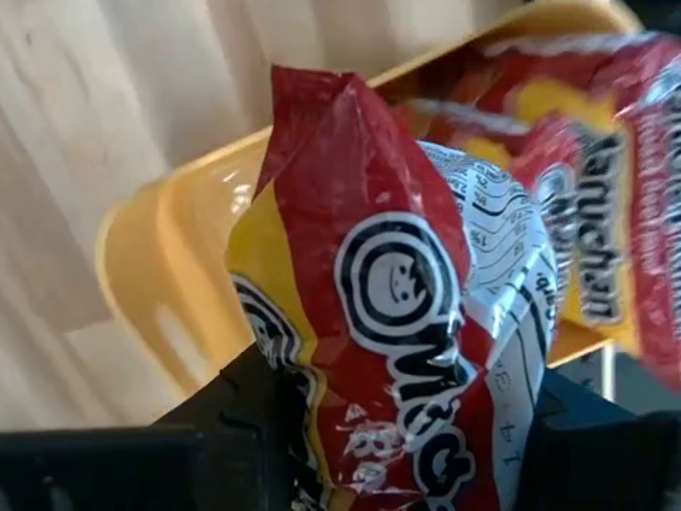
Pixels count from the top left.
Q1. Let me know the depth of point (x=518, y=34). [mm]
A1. roughly 170 millimeters

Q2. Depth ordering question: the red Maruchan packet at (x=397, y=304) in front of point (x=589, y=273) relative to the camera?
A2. yes

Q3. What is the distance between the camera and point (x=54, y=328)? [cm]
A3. roughly 24.6 centimeters

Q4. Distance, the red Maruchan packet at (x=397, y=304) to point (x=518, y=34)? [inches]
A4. roughly 5.9 inches

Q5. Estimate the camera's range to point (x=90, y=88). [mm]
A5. roughly 203 millimeters

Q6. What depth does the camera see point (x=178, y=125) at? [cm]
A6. roughly 21.5 centimeters

